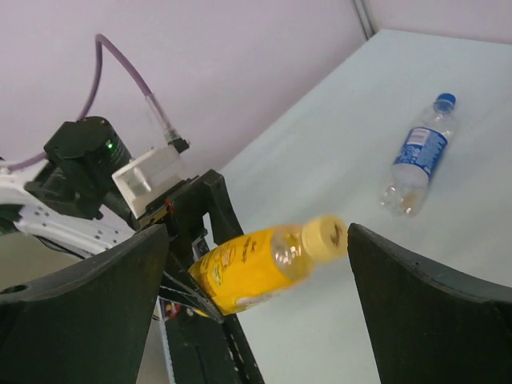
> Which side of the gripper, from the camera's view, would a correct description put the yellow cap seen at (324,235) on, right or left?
right
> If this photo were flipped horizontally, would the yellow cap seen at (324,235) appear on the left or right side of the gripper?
left
